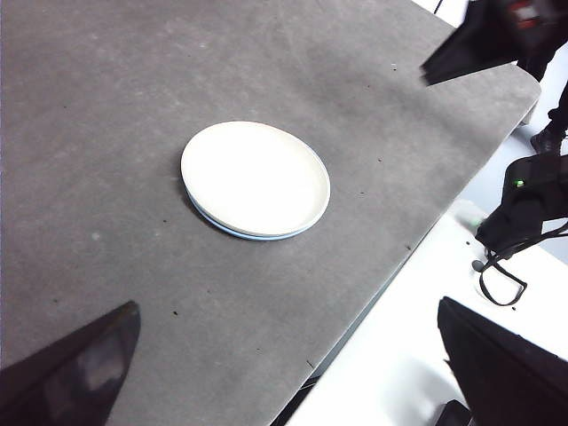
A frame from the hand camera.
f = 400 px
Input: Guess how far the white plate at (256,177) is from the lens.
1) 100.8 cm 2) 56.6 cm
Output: 2)
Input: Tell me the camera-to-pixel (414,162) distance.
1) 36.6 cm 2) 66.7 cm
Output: 2)
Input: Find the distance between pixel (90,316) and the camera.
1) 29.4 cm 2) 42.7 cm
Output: 2)
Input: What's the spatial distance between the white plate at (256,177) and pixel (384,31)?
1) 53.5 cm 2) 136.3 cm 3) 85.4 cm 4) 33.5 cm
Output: 1)
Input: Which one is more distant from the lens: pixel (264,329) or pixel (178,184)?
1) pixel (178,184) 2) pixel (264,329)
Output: 1)
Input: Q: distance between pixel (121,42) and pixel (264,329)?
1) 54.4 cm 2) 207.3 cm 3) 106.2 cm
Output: 1)
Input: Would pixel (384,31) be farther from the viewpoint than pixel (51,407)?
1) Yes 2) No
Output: 1)
